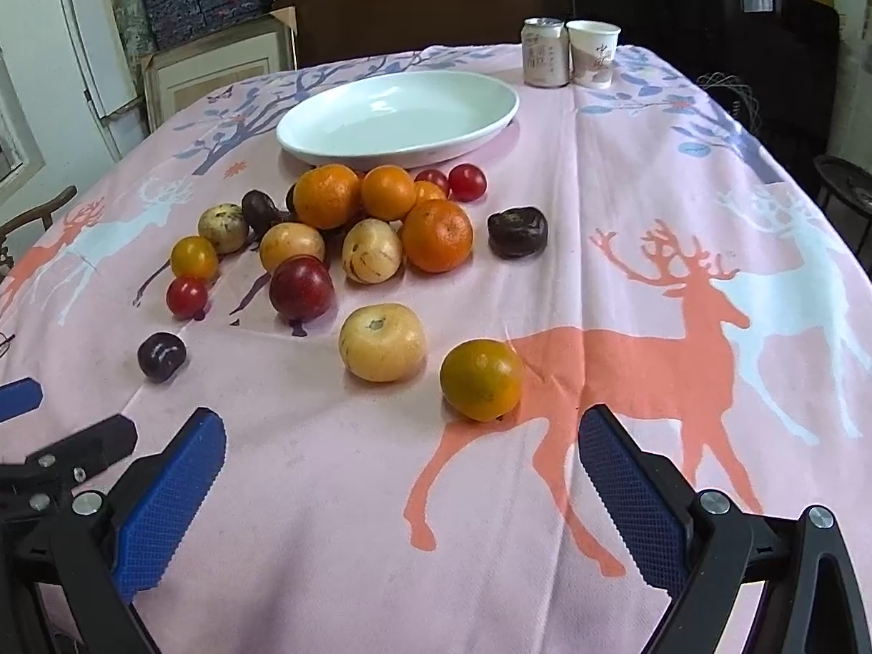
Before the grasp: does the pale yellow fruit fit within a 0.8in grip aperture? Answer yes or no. No
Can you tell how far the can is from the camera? 19.3in
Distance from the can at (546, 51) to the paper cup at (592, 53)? 2.4in
